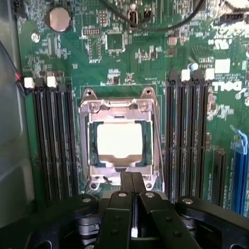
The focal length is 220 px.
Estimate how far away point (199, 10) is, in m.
0.179
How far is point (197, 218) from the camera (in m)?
0.096
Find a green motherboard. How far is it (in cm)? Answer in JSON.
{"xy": [126, 59], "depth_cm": 20.2}
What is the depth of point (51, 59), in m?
0.206
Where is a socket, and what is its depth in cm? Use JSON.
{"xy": [88, 111], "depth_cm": 20.7}
